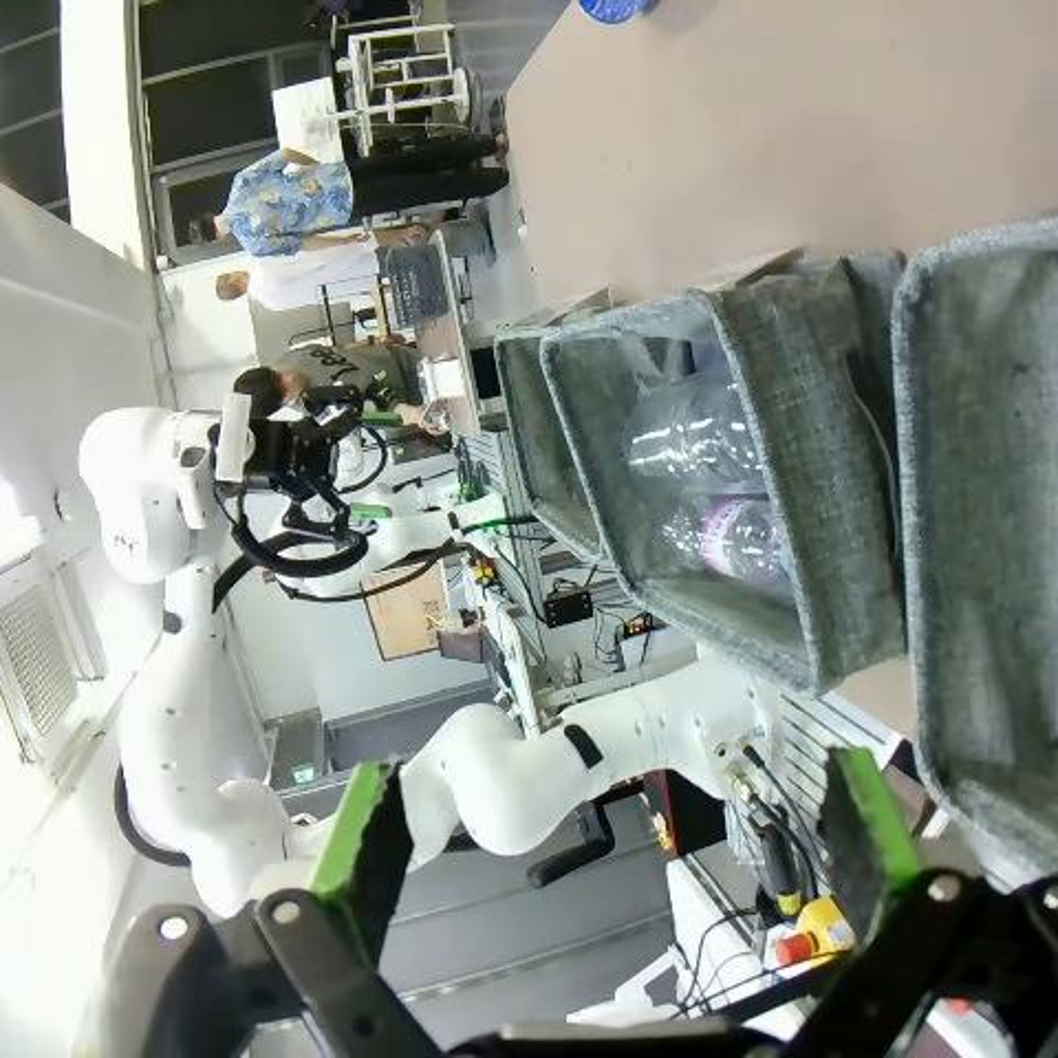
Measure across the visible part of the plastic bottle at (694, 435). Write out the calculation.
Physical span ≈ 8.4 cm
Opposite edges: (692, 374), (697, 491)
Span in the image = √((697 − 692)² + (491 − 374)²) = 117 px
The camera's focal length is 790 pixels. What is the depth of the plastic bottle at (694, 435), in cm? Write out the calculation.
Depth = focal length × physical span / span in the image = 790 × 8.4 / 117 = 56.7 cm
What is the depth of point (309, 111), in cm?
418.0
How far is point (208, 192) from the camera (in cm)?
498.3
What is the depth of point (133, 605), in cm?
380.9
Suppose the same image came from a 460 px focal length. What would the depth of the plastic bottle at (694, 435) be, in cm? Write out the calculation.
Depth = focal length × physical span / span in the image = 460 × 8.4 / 117 = 33.0 cm
